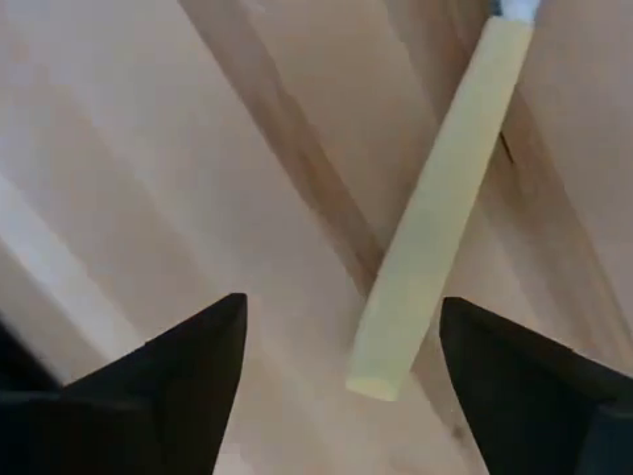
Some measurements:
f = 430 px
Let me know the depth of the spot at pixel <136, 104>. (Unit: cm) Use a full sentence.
Seen from the camera, the spot at pixel <136, 104> lies at a depth of 12.6 centimetres.
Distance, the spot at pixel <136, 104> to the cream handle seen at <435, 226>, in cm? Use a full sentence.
In the real scene, the spot at pixel <136, 104> and the cream handle seen at <435, 226> are separated by 9.3 centimetres, point to point.
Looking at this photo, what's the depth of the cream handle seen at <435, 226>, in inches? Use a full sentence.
From the viewpoint of this photo, the cream handle seen at <435, 226> is 4.3 inches away.
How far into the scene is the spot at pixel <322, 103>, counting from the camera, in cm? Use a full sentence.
In camera coordinates, the spot at pixel <322, 103> has a depth of 11.7 centimetres.
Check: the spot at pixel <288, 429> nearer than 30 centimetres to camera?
Yes.
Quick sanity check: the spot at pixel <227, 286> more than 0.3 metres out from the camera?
No.
